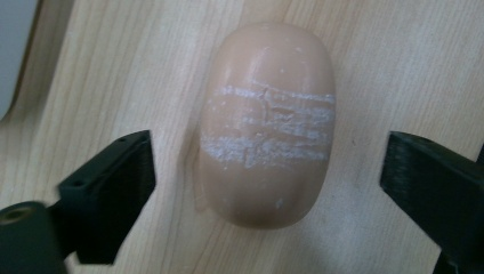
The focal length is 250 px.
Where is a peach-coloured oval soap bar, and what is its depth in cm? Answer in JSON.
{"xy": [267, 118], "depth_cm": 9.8}
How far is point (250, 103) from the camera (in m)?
0.098
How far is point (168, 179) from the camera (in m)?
0.129
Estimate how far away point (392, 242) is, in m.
0.131
